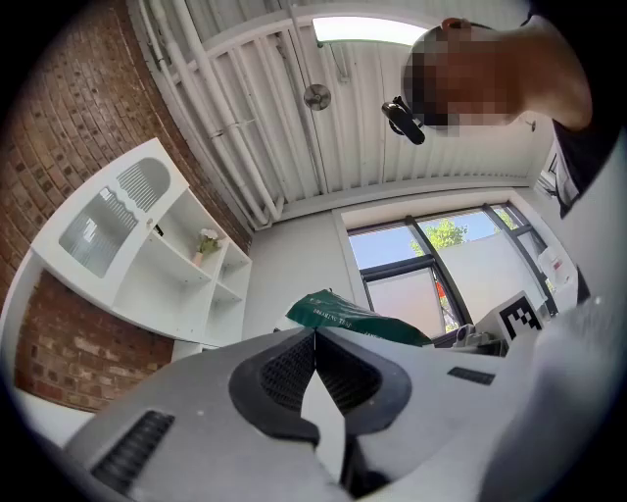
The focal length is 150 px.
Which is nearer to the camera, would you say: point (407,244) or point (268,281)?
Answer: Point (268,281).
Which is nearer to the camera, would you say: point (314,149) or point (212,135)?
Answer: Point (212,135).
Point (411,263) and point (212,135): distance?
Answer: Roughly 2.2 m.
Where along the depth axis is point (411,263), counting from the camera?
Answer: Roughly 1.5 m.
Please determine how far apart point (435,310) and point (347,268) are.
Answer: Roughly 1.1 m.
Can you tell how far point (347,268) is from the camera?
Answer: Roughly 1.3 m.
